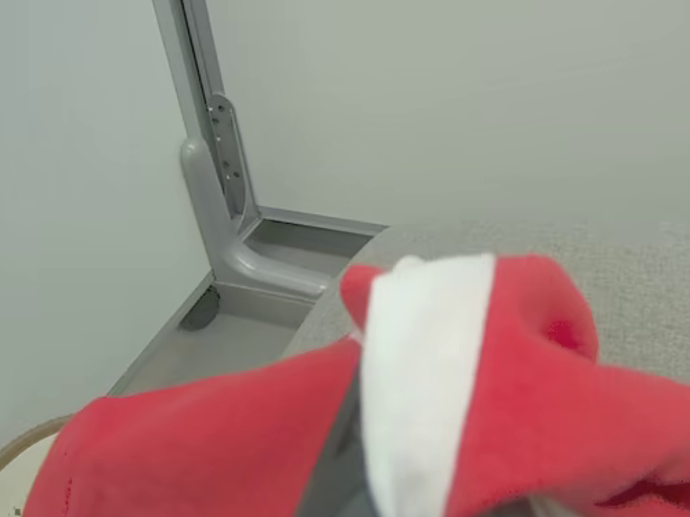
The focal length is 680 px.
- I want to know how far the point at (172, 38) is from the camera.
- Approx. 72 cm
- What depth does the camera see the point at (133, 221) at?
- Approx. 72 cm
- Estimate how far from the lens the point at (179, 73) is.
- Approx. 74 cm
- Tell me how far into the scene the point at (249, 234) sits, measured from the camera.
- Approx. 98 cm
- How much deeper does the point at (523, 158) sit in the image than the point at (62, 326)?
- Approx. 13 cm
